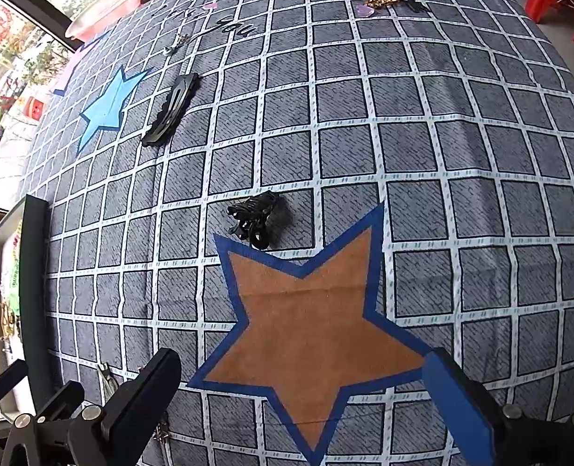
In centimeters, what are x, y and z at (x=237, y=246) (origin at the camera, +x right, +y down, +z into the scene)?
(-3.2, 0.8, 18.0)

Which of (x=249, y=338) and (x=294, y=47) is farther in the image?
(x=294, y=47)

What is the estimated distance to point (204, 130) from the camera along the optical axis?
21.2 centimetres

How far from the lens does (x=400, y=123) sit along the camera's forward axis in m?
0.171

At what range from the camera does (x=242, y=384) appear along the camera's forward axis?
0.159 metres

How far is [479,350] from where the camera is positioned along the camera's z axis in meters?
0.125

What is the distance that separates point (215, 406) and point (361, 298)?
119mm

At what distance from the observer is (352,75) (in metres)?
0.190

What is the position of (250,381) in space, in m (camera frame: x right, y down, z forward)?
(-0.023, 0.090, 0.158)

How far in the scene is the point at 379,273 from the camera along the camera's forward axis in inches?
6.01

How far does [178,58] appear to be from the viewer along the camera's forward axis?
256 mm

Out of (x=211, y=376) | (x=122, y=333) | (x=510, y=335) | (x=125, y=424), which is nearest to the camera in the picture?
(x=125, y=424)

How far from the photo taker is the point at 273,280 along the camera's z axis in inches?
6.63

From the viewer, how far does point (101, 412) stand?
0.193ft

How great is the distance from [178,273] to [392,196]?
5.85 inches

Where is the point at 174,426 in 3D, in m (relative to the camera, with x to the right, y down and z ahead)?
(-0.086, 0.138, 0.164)

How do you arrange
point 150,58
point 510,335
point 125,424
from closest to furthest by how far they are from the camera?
point 125,424, point 510,335, point 150,58

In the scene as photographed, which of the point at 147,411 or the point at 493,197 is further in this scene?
the point at 493,197

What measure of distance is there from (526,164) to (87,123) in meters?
0.447

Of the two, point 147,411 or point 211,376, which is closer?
point 147,411

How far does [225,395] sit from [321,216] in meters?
0.129

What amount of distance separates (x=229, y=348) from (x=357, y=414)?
8.8 centimetres

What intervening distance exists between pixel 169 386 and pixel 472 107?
0.787 ft
